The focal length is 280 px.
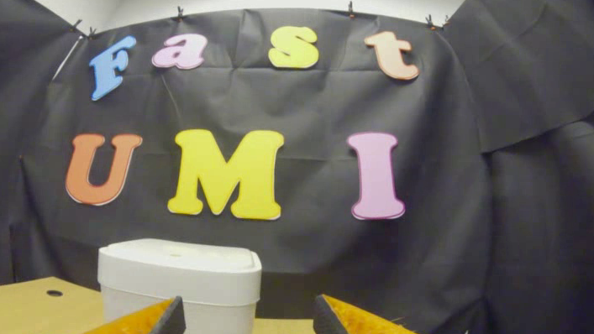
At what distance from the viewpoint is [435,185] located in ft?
2.58

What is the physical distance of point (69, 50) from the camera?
91.9 centimetres

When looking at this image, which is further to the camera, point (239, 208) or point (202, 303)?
point (239, 208)

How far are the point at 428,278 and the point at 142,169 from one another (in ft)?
3.40

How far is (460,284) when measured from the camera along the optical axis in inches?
27.67

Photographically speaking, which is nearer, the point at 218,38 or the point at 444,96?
the point at 444,96

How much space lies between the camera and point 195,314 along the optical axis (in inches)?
9.44

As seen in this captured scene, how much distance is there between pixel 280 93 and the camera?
0.90 m

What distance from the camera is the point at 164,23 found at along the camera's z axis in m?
1.02

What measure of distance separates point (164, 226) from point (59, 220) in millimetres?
461

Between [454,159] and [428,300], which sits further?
[454,159]

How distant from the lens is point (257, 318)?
2.296ft

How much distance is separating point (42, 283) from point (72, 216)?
0.32m

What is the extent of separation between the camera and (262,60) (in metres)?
0.95

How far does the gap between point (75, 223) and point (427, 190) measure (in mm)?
1212

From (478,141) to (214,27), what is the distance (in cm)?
119.3

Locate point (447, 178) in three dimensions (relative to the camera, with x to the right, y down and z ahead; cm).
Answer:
(50.2, 3.2, 79.0)

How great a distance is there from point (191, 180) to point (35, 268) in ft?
2.75

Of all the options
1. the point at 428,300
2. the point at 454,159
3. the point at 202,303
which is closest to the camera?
the point at 202,303

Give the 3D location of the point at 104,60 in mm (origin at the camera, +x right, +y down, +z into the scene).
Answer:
(-872, -602, 933)

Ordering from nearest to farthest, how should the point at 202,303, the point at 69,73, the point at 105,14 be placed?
the point at 202,303 < the point at 69,73 < the point at 105,14

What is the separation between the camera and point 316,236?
29.78 inches

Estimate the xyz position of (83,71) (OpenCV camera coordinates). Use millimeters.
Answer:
(-987, -557, 907)
